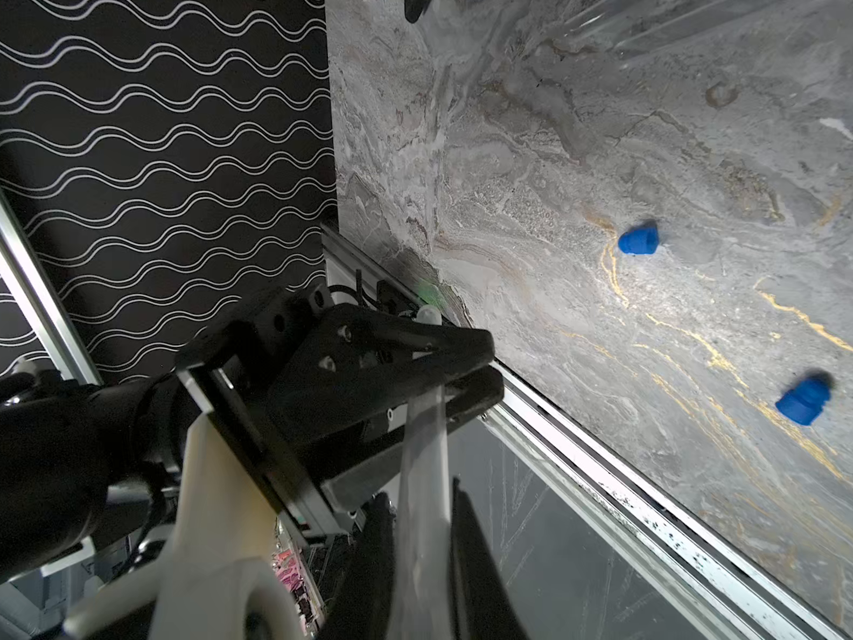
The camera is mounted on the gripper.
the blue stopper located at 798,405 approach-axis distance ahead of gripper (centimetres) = 9
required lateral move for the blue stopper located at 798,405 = right
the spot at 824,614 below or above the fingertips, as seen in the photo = below
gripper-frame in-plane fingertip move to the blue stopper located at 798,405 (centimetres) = 19 to the right / 4 down
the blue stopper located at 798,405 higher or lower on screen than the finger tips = higher
